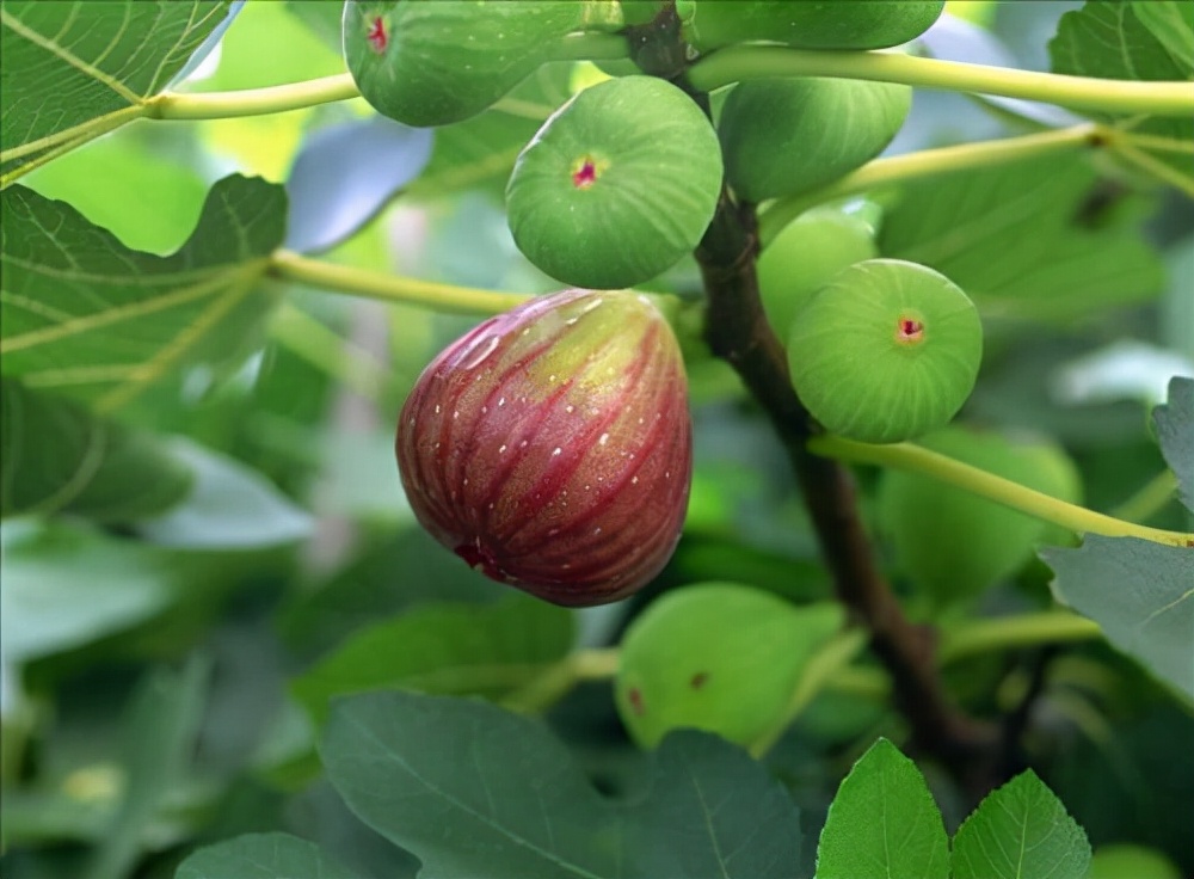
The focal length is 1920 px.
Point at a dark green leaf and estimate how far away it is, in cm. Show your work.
Pixel: (1022, 240)
Edge pixels: (893, 209), (1163, 276)
Apparent span = √((1163 − 893)² + (276 − 209)²) = 278 px
Actual span ≈ 6.2 cm
Depth = focal length × actual span / apparent span = 1920 × 6.2 / 278 = 42.8 cm
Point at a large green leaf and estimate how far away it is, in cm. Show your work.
Pixel: (444, 652)
Edge pixels: (294, 683), (571, 628)
Apparent span = √((571 − 294)² + (683 − 628)²) = 282 px
Actual span ≈ 6.2 cm
Depth = focal length × actual span / apparent span = 1920 × 6.2 / 282 = 42.2 cm
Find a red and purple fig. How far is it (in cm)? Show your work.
Pixel: (555, 446)
Edge pixels: (524, 589), (589, 290)
Apparent span = √((589 − 524)² + (589 − 290)²) = 306 px
Actual span ≈ 4.8 cm
Depth = focal length × actual span / apparent span = 1920 × 4.8 / 306 = 30.1 cm
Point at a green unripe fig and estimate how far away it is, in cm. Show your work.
Pixel: (716, 662)
Edge pixels: (616, 695), (841, 616)
Apparent span = √((841 − 616)² + (695 − 616)²) = 238 px
Actual span ≈ 4.5 cm
Depth = focal length × actual span / apparent span = 1920 × 4.5 / 238 = 36.3 cm
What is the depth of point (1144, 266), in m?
0.461
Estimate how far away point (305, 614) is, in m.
0.485
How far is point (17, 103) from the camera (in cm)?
29.9
